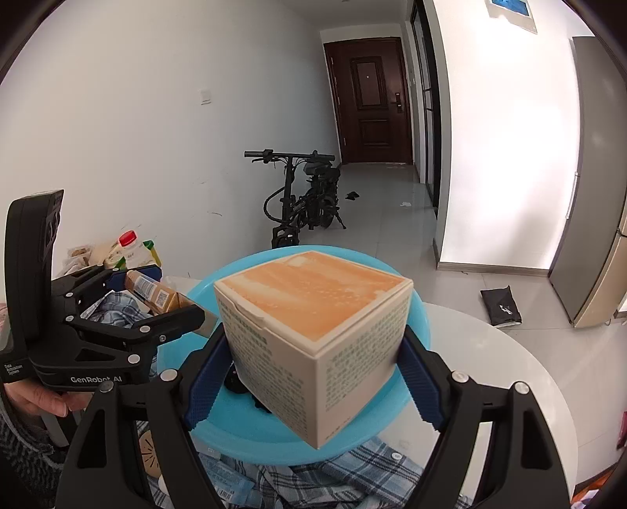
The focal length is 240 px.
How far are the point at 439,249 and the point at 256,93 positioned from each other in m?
1.752

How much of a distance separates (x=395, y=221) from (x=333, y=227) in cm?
58.0

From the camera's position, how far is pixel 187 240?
108.5cm

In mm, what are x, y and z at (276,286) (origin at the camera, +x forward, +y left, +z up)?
(88, 13, -9)

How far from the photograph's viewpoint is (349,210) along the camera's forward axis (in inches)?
95.91

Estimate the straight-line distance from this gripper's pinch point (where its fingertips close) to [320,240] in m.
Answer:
1.918

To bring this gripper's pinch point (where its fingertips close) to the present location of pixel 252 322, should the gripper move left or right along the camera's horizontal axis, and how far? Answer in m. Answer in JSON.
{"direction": "left", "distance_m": 0.020}

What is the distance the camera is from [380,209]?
2.343m

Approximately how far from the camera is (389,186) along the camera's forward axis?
2839mm

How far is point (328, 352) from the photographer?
6.1cm

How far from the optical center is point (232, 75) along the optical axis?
1.147 metres

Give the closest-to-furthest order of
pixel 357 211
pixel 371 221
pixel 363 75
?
pixel 371 221, pixel 357 211, pixel 363 75

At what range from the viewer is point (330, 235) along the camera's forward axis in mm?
2077

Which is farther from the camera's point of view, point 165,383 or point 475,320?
point 475,320

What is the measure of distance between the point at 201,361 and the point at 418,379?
0.276ft

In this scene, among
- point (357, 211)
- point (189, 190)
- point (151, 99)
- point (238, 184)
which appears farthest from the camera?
point (357, 211)

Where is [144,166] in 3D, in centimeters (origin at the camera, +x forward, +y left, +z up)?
(77.8, 71.5, 40.8)

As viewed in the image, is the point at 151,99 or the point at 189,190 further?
the point at 189,190

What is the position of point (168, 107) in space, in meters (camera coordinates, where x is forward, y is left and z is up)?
(0.806, 0.677, 0.733)

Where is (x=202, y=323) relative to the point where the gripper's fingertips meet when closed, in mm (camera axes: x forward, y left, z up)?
(27, 80, -7)

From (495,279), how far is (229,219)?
179.7 cm

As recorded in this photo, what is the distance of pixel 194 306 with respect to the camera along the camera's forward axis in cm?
15.2

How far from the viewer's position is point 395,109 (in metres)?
3.041

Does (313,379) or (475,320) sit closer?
(313,379)

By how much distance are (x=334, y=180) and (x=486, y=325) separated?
5.903 feet

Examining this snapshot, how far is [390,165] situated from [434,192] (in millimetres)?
1626

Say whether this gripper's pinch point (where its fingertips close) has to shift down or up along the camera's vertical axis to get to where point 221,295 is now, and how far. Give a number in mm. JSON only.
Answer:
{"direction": "up", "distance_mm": 24}
